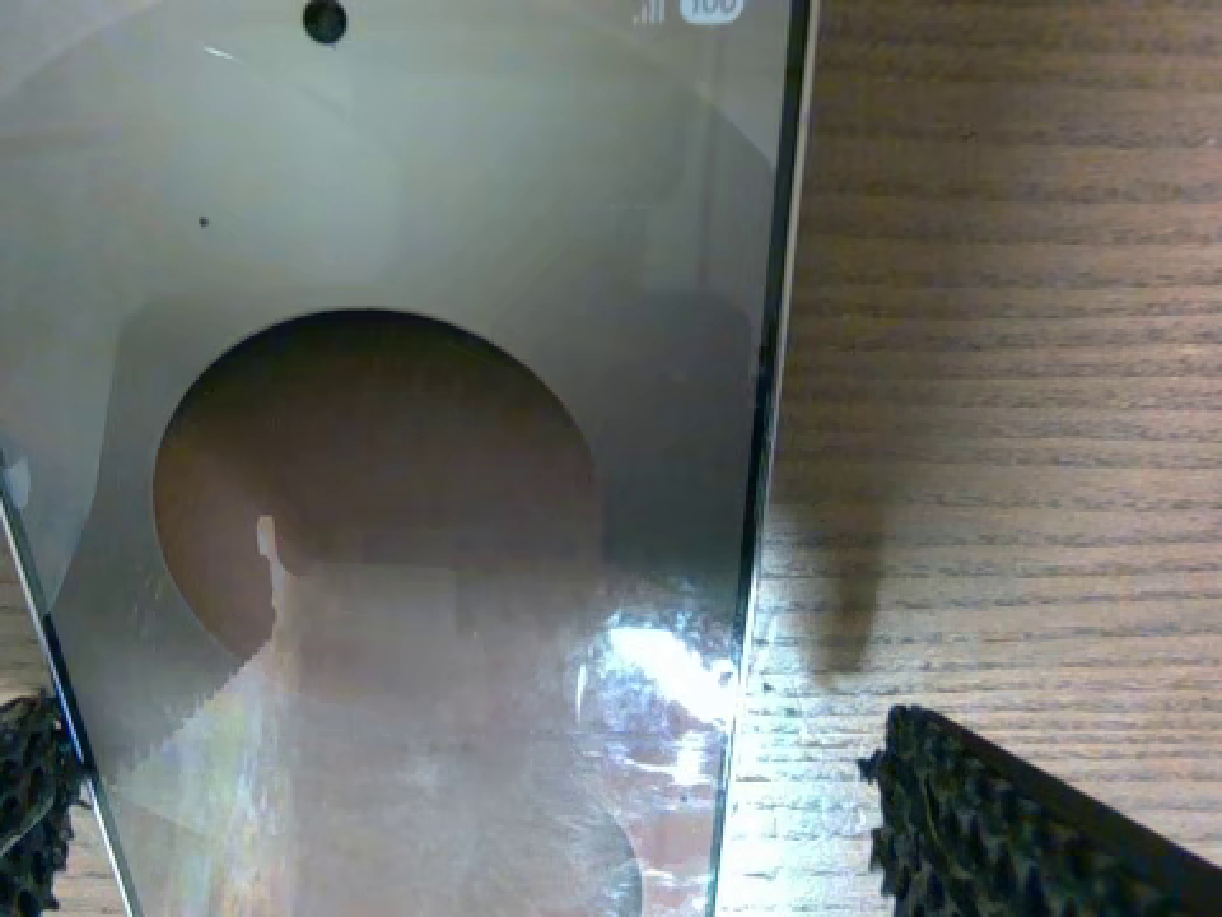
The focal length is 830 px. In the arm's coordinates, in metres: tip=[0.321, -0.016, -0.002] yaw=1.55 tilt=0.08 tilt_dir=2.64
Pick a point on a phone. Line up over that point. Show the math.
Phone: at (355, 243)
Going straight down, the gripper lands at: (485, 704)
Offset right in the picture ~ -0.013 m
Offset up in the picture ~ 0.057 m
Picture right, in the arm's axes = (cos(yaw), sin(yaw)) = (cos(1.55), sin(1.55)) = (0.021, 1.000)
Picture up, in the arm's axes = (-sin(yaw), cos(yaw)) = (-1.000, 0.021)
Move = offset right * picture right + offset up * picture up = -0.013 * (0.021, 1.000) + 0.057 * (-1.000, 0.021) = (-0.057, -0.012) m
Target = tip + move = (0.321, -0.016) + (-0.057, -0.012) = (0.264, -0.028) m
Distance to move = sqrt((-0.057)**2 + (-0.012)**2) = 0.058 m
Already lined up (within 0.02 m)? 0.058 >= 0.02, so no
